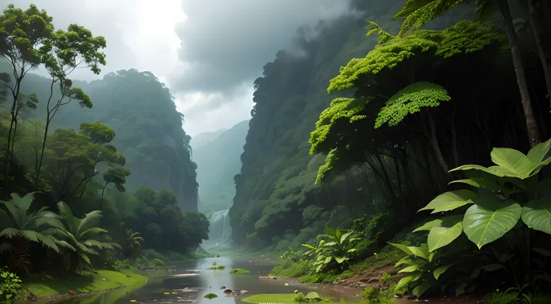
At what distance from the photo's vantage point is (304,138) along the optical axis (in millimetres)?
59906

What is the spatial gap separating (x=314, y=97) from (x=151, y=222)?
115 ft

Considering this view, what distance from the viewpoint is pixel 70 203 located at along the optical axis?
25.1 metres

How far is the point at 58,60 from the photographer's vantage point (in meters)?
17.6

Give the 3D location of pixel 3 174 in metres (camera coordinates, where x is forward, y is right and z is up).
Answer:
(14.33, -10.91, -0.92)

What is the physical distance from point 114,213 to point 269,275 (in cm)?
2036

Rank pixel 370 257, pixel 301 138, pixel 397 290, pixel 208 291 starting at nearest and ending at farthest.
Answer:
pixel 397 290 < pixel 208 291 < pixel 370 257 < pixel 301 138

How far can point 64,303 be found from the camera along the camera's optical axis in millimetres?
8539

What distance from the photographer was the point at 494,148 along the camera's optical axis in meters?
6.42

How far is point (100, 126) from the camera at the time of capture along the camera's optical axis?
1163 inches

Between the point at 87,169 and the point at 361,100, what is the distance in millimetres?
22722

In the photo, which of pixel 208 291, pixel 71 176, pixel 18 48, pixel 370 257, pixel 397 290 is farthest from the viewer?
pixel 71 176

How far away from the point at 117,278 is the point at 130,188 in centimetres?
6755

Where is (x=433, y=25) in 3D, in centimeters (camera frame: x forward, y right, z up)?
(4062, 1792, 1443)

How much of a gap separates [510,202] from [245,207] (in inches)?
2874

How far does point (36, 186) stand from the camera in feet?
53.4

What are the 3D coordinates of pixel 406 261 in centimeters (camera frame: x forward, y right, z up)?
(742, 271, -228)

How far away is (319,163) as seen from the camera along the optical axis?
42.0 meters

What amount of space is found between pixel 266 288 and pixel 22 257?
752 centimetres

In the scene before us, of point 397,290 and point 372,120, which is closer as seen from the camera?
point 397,290

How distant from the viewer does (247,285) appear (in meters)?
12.7

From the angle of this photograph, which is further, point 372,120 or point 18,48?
point 18,48
